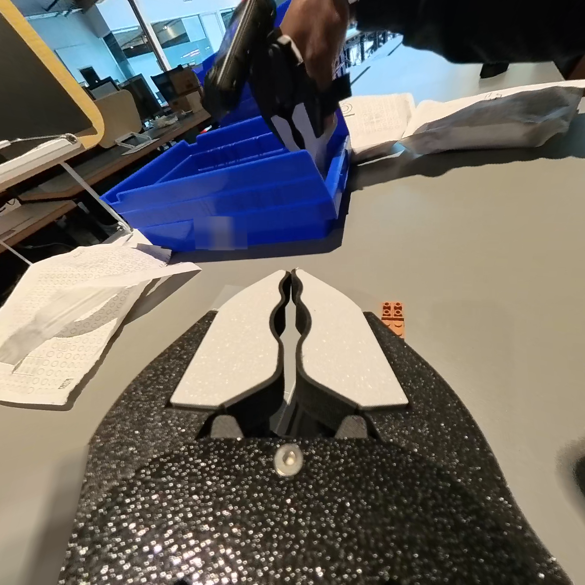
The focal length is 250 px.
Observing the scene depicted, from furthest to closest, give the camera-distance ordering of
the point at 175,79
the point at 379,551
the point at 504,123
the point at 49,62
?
the point at 175,79
the point at 49,62
the point at 504,123
the point at 379,551

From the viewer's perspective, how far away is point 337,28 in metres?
0.257

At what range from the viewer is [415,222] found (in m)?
0.269

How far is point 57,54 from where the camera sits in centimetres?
477.9

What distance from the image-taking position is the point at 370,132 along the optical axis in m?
0.394

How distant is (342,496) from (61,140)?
54.3 cm

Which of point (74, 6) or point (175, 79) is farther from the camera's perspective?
point (74, 6)

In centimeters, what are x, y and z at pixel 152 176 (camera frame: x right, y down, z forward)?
(-21.7, -17.9, 38.0)

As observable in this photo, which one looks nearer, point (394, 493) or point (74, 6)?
point (394, 493)

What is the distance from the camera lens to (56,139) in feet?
1.198

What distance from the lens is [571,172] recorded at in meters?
0.254

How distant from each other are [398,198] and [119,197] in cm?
34.9

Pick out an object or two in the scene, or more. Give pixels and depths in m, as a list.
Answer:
- grey table [459, 253]: 0.223 m
- small orange-brown brick [393, 318]: 0.191 m
- monitor [38, 79]: 0.357 m
- flat printed paper bag [72, 316]: 0.262 m

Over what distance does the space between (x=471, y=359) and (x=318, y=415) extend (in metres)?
0.140

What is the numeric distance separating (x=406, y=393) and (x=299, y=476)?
0.036m

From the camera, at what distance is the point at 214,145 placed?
0.433m

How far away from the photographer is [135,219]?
1.094 feet

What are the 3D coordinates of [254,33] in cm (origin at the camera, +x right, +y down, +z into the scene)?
(-3.6, -25.0, 23.6)
